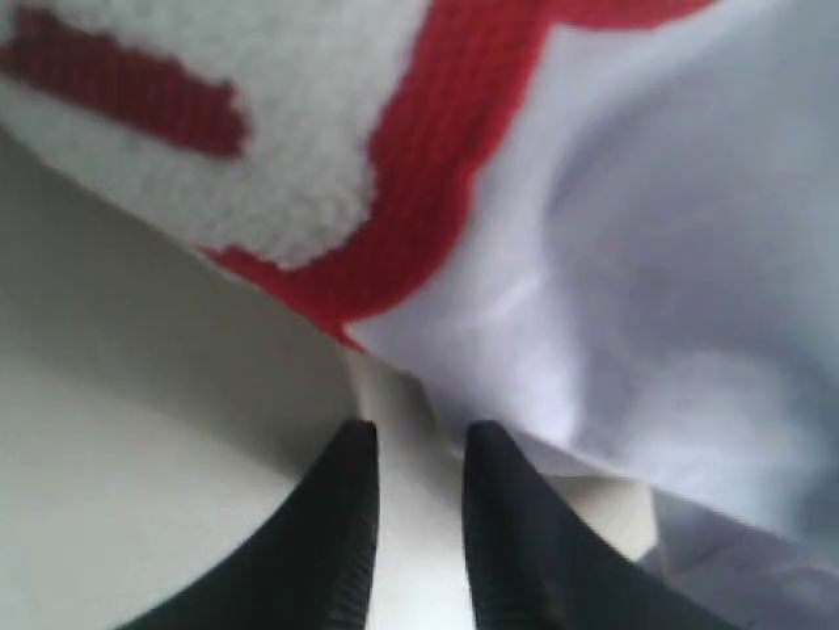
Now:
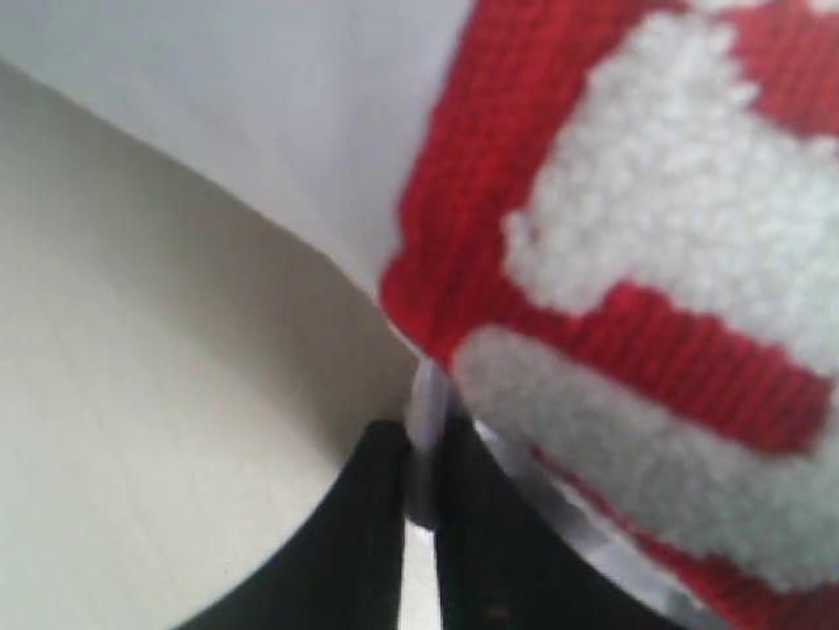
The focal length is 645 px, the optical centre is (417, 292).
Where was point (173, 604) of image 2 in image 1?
out of view
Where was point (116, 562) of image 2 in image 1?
out of view
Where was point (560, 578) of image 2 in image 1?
on the gripper
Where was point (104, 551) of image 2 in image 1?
out of view
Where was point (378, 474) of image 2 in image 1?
on the gripper
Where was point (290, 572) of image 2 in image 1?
on the gripper
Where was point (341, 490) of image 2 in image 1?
on the gripper
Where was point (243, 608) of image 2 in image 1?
on the gripper
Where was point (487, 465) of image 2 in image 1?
on the gripper
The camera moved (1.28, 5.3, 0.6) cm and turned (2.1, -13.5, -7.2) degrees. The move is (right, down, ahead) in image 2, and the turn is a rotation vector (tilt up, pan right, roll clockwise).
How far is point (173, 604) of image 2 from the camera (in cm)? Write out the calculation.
In image 1: out of view, so can't triangulate
Depth by eye: about 13.8 cm
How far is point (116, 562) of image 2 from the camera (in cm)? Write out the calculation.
In image 1: out of view, so can't triangulate
Depth by eye: about 13.4 cm
